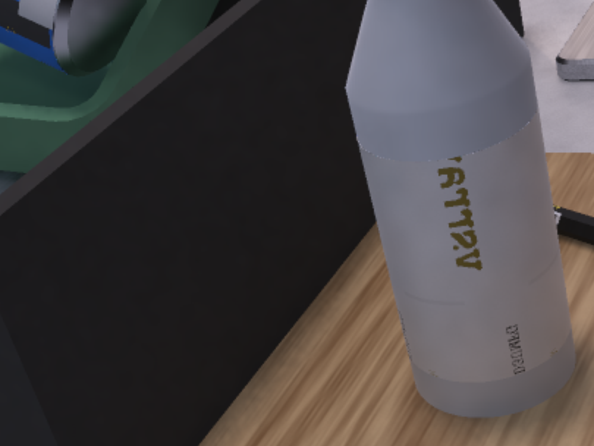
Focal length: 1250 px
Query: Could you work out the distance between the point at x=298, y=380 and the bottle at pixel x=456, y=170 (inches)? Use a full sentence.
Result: The straight-line distance between the point at x=298, y=380 and the bottle at pixel x=456, y=170 is 4.9 inches.
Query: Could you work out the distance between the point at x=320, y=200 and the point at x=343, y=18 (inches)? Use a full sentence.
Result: The straight-line distance between the point at x=320, y=200 and the point at x=343, y=18 is 2.9 inches.
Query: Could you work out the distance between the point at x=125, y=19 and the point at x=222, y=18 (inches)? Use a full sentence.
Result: The straight-line distance between the point at x=125, y=19 and the point at x=222, y=18 is 6.0 inches.
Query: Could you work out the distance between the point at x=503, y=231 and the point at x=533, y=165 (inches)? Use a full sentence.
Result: The straight-line distance between the point at x=503, y=231 and the point at x=533, y=165 is 0.9 inches.
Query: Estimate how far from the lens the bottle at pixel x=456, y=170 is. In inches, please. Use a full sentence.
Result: The distance between the lens and the bottle at pixel x=456, y=170 is 14.5 inches.
